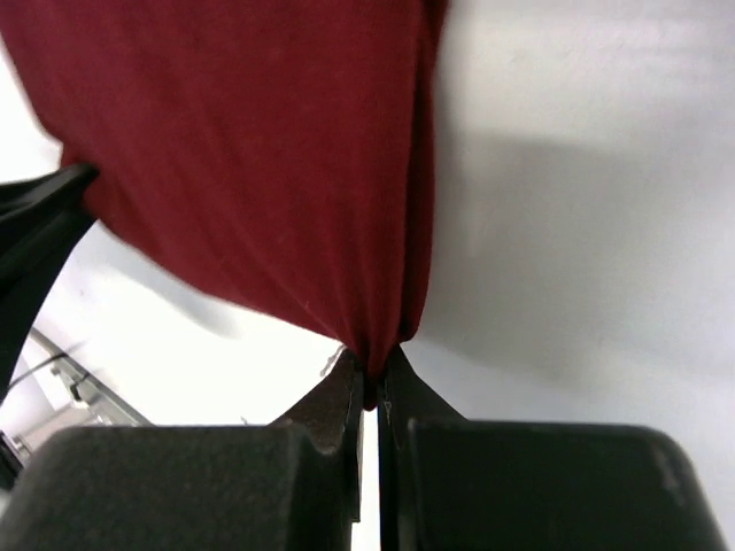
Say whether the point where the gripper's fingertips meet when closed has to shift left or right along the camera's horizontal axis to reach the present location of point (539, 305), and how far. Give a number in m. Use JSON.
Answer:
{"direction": "right", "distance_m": 0.046}

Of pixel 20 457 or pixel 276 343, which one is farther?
pixel 20 457

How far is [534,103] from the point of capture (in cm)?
9.5

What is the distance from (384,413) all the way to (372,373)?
38mm

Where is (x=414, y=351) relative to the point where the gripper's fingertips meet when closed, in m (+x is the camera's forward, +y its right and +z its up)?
(0.007, 0.017, -0.001)

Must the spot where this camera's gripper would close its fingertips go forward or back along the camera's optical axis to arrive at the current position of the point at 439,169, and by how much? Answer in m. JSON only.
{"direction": "back", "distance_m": 0.032}

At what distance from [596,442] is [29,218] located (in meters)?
0.239

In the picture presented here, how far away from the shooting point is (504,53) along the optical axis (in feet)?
0.309

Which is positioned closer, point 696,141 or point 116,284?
point 696,141

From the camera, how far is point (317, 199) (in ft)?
0.439

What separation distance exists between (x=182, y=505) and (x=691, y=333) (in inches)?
4.23

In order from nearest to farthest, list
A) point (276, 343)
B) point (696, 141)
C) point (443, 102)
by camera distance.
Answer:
point (696, 141), point (443, 102), point (276, 343)

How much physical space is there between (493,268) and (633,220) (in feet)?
0.118

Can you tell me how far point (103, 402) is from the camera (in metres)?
0.505

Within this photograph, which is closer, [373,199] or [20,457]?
[373,199]

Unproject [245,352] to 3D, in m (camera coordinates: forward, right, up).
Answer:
(0.242, -0.067, -0.039)

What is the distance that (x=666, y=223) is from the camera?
0.091 m

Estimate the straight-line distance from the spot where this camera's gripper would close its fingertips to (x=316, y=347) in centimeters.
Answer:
5.2

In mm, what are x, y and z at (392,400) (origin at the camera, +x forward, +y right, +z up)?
(94, 4, -25)

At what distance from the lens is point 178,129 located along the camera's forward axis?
0.162 meters

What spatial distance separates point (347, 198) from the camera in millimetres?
127

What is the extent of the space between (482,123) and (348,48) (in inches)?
1.45

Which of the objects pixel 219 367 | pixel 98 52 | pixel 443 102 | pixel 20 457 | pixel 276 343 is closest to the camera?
pixel 443 102

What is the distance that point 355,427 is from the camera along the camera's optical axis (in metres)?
0.080

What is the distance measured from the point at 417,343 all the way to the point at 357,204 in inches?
2.15

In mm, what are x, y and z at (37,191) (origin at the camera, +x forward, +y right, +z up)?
(207, -154, 41)

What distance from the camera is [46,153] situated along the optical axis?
28.3 centimetres
